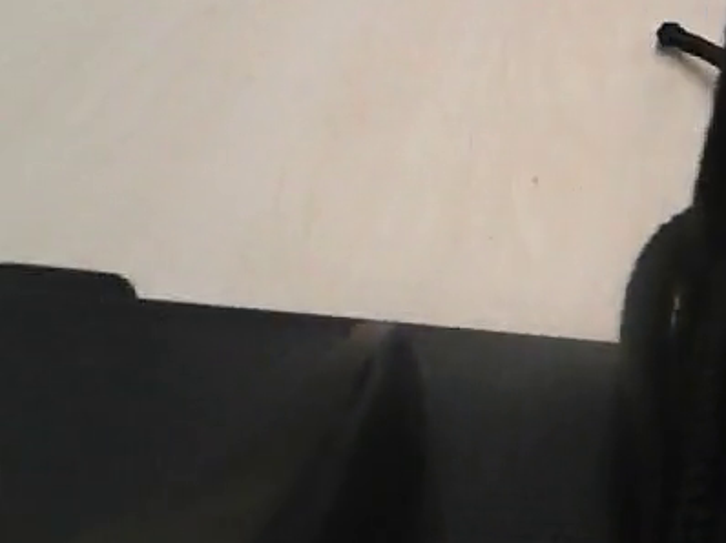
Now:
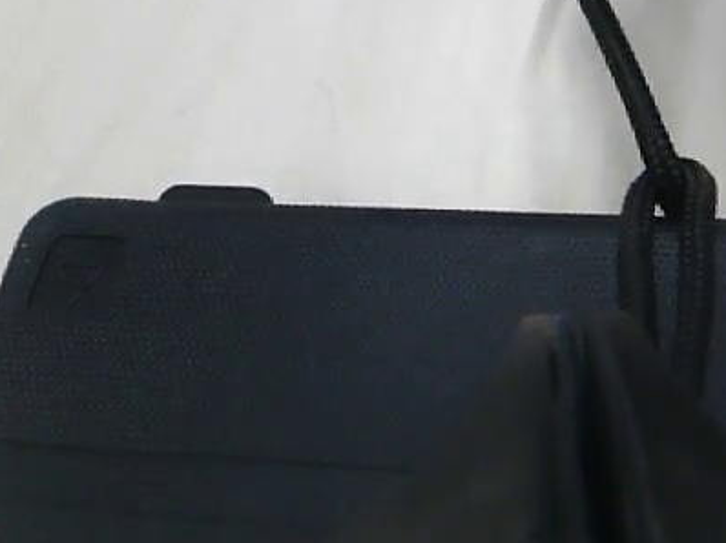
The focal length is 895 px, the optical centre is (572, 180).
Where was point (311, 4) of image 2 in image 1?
[246, 175]
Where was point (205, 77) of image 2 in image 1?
[112, 241]
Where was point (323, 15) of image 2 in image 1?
[259, 186]
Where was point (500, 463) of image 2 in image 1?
on the gripper
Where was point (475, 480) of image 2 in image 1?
on the gripper
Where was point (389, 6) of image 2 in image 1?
[333, 183]
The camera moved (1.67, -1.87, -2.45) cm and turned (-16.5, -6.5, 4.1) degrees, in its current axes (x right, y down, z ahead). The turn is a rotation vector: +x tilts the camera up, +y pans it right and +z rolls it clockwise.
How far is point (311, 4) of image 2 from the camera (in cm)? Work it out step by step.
Match in image 1: (246, 175)
Lens distortion: small
Corrected for the turn = (246, 175) rotated by (16.5, 6.5, -4.1) degrees = (338, -65)
Shift in y = -65 − 4 = -69 px
Pixels from centre = -65 − 180 = -245 px
Depth = (focal length × move down − pixels from centre × move ahead) / shift = (895 × (-1.87) − (-245) × (-2.45)) / (-69) = (-1673.65 − 600.25) / (-69) = -2273.9 / (-69) = 33.0 cm
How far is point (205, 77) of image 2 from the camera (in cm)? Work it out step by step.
Match in image 1: (112, 241)
Lens distortion: small
Corrected for the turn = (112, 241) rotated by (16.5, 6.5, -4.1) degrees = (224, 12)
Shift in y = 12 − 77 = -65 px
Pixels from centre = 12 − 180 = -168 px
Depth = (focal length × move down − pixels from centre × move ahead) / shift = (895 × (-1.87) − (-168) × (-2.45)) / (-65) = (-1673.65 − 411.6) / (-65) = -2085.25 / (-65) = 32.1 cm
